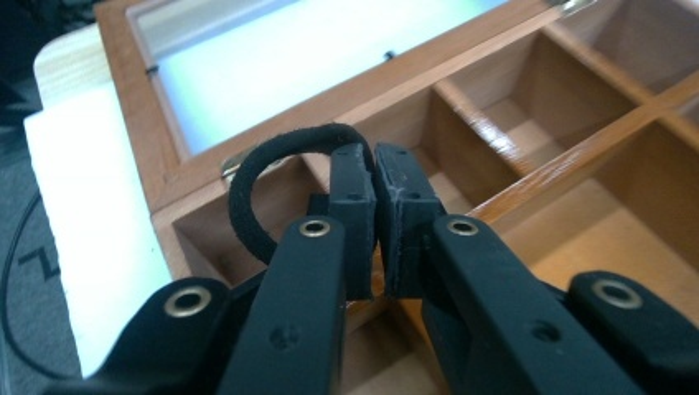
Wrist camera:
the spot at pixel (416, 226) distance from lens (m):
0.085
the spot at pixel (562, 33)/the spot at pixel (216, 191) closer to camera:
spot at pixel (216, 191)
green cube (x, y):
Green cube not visible
distance between the spot at pixel (546, 81) and the box at (528, 106) (m):
0.020
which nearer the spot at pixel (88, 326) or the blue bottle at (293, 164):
Not in view
